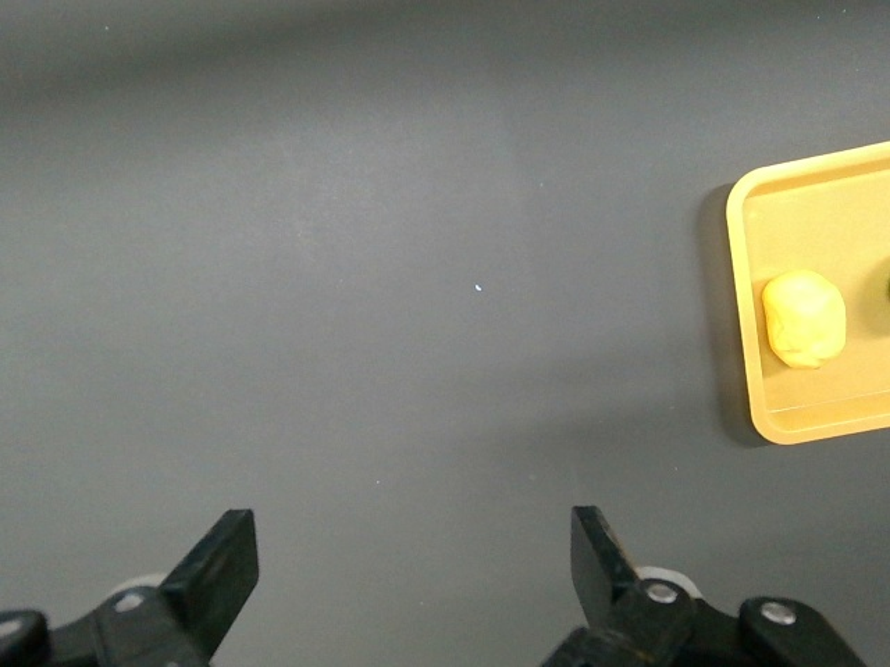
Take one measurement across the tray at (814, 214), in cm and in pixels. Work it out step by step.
Physical span ≈ 26.2 cm
Edges: (808, 159), (808, 441)
Span in pixels = 441 − 159 = 282 px
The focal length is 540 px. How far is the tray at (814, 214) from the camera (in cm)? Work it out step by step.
Depth = focal length × physical span ÷ span in pixels = 540 × 26.2 ÷ 282 = 50.2 cm
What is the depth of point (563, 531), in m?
0.56
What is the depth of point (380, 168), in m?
0.51
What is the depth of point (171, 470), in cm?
56.1
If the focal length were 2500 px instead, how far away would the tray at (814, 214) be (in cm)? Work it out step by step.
Depth = focal length × physical span ÷ span in pixels = 2500 × 26.2 ÷ 282 = 232.3 cm
